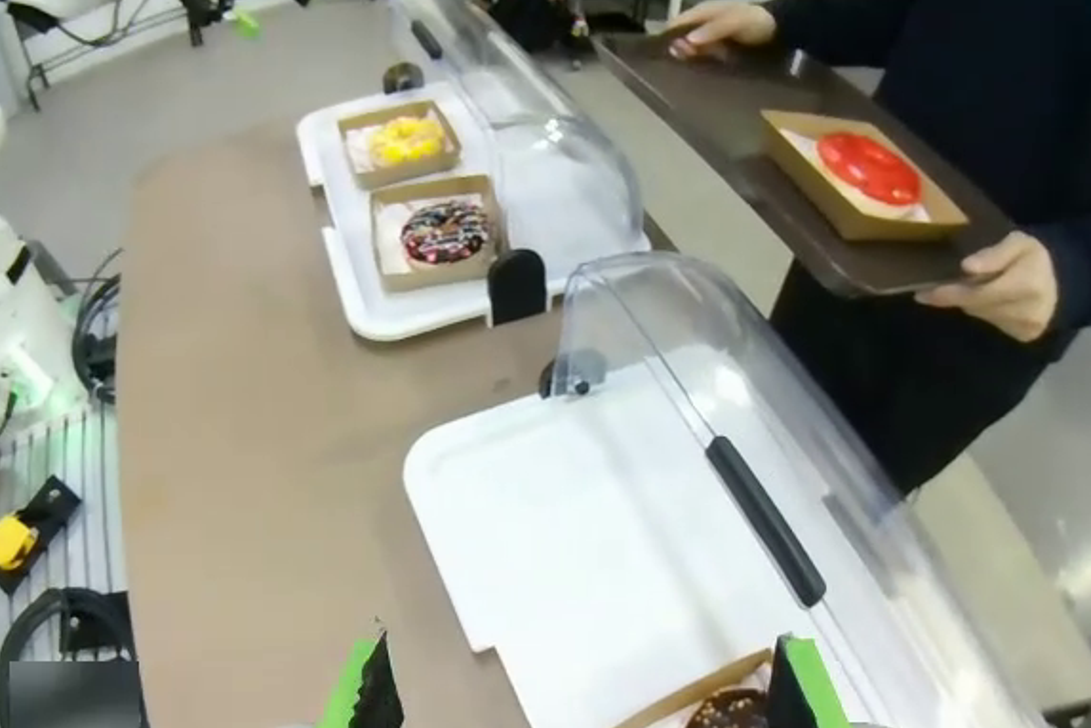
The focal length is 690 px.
- Would turning the camera to the right make the dark tray at (x=713, y=100) drift toward the edge of the frame? Return JSON.
- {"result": "no"}
- If the nut-sprinkled donut at (x=446, y=233) were stacked directly on top of the red-glazed donut at (x=865, y=162), which way would the nut-sprinkled donut at (x=446, y=233) have to shift sideways in the image: right or left? Return JSON.
- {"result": "right"}
- Considering only the nut-sprinkled donut at (x=446, y=233) and the red-glazed donut at (x=865, y=162), is the nut-sprinkled donut at (x=446, y=233) in the foreground or the background? Return JSON.
- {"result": "the background"}
- Turn this picture upside down. Is the nut-sprinkled donut at (x=446, y=233) then on the right or left of the red-glazed donut at (x=865, y=162)? Return JSON.
- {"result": "right"}
